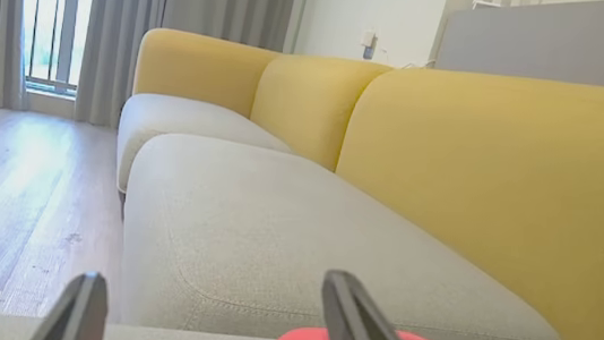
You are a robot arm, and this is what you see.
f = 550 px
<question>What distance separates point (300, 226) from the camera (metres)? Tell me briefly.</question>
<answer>Approximately 0.9 m.</answer>
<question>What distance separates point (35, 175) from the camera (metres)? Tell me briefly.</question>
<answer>Approximately 2.0 m.</answer>
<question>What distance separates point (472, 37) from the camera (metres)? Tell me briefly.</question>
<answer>Approximately 1.9 m.</answer>
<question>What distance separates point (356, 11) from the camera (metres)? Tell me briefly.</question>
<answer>Approximately 2.7 m.</answer>
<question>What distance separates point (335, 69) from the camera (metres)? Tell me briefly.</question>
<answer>Approximately 2.0 m.</answer>
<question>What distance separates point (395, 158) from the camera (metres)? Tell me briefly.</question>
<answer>Approximately 1.5 m.</answer>
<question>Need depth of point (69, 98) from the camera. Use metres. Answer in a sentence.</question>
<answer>It's about 3.5 m away.</answer>
